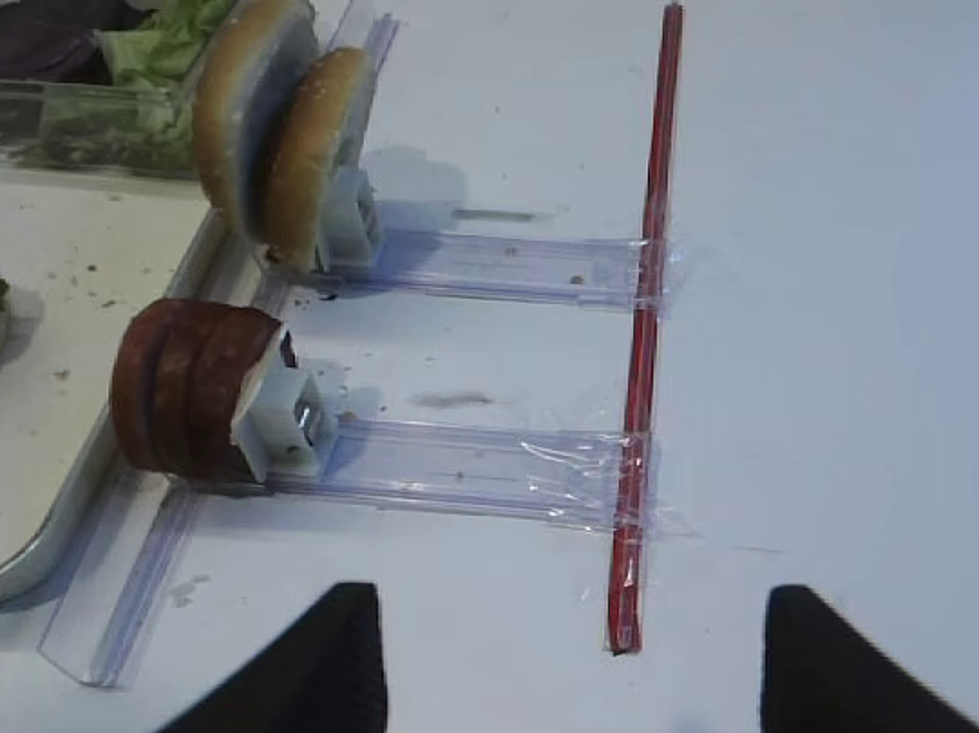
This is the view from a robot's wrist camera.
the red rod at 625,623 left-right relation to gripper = right
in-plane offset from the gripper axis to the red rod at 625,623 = 0.7 in right; 4.1 in down
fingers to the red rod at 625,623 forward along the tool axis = 6.1 in
